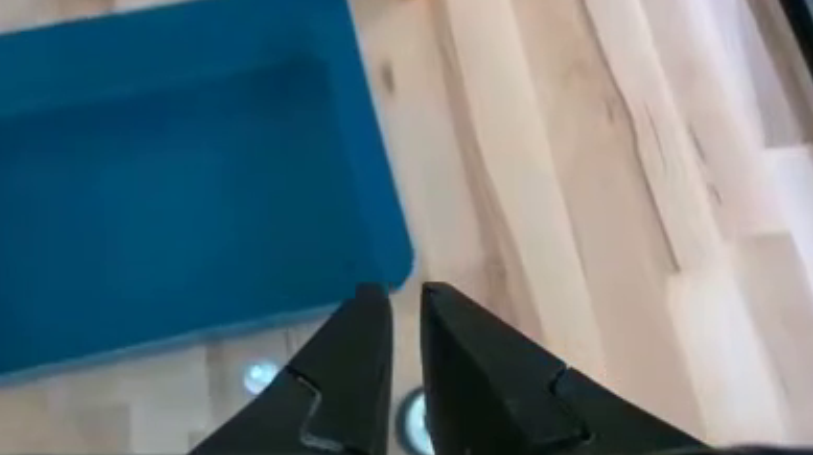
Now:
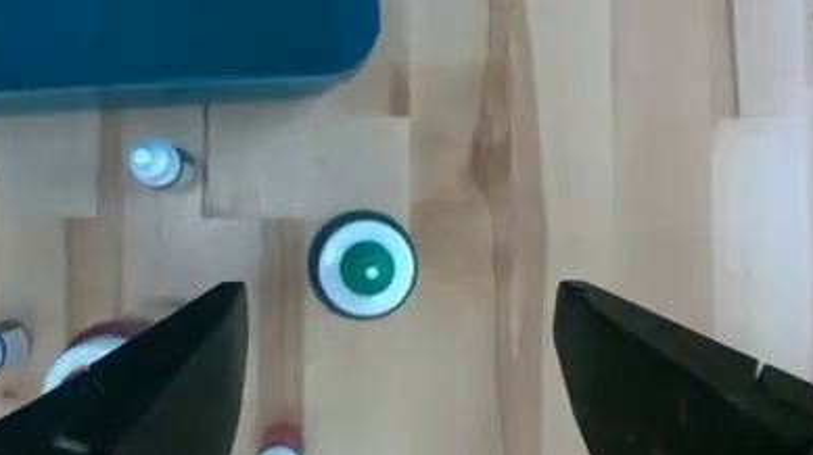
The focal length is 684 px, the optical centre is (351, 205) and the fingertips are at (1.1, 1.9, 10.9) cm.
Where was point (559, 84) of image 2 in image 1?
[541, 266]
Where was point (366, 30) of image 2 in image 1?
[406, 257]
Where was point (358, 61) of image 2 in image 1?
[403, 281]
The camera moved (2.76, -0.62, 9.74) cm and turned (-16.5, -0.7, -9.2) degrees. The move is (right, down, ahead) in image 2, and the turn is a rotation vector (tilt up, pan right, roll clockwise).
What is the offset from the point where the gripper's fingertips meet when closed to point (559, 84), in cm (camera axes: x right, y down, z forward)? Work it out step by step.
Match in image 1: (541, 266)
Lens distortion: small, but the parallax is too slight for a reliable depth
Depth ≈ 29.4 cm
Right of the camera = (x − centre x) × depth / focal length = (559 − 351) × 29.4 / 684 = 8.9 cm
Down from the camera = (y − centre y) × depth / focal length = (84 − 205) × 29.4 / 684 = -5.2 cm
Offset = (right, down, depth) − fingertips = (8.9, -5.2, 29.4) − (1.1, 1.9, 10.9) = (7.8, -7.1, 18.5) cm
Between the fingers? no
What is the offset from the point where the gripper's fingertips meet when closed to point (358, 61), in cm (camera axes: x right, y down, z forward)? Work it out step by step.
Match in image 1: (403, 281)
Lens distortion: small
Corrected for the turn = (403, 281) rotated by (16.5, 0.7, 9.2) degrees = (415, 91)
Shift in x = 415 − 358 = 57 px
Pixels from centre = 415 − 351 = 64 px
Depth = (focal length × move right − pixels from centre × move ahead) / shift = (684 × 2.76 − 64 × 9.74) / 57 = (1887.84 − 623.36) / 57 = 1264.48 / 57 = 22.2 cm
Right of the camera = (x − centre x) × depth / focal length = (358 − 351) × 22.2 / 684 = 0.2 cm
Down from the camera = (y − centre y) × depth / focal length = (61 − 205) × 22.2 / 684 = -4.7 cm
Offset = (right, down, depth) − fingertips = (0.2, -4.7, 22.2) − (1.1, 1.9, 10.9) = (-0.9, -6.6, 11.3) cm
Between the fingers? no
